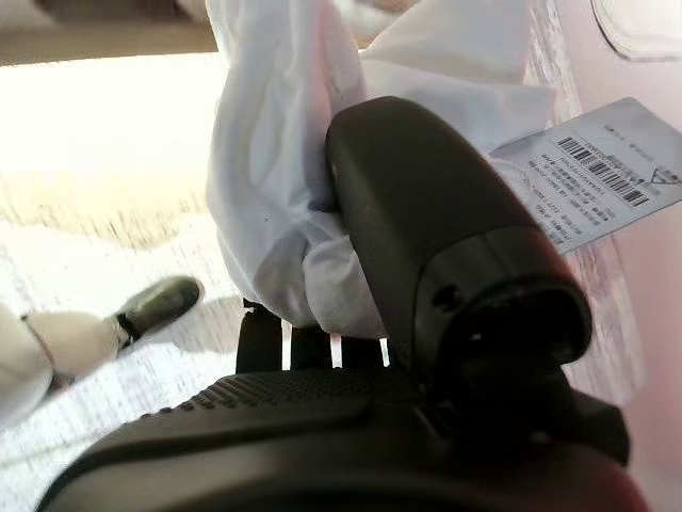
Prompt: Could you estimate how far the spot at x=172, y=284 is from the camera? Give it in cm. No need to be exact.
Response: 66 centimetres

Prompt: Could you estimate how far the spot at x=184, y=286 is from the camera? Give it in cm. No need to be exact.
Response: 67 centimetres

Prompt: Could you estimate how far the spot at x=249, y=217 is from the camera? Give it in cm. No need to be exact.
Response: 10 centimetres

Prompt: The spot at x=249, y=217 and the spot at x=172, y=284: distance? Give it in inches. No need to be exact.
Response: 25 inches

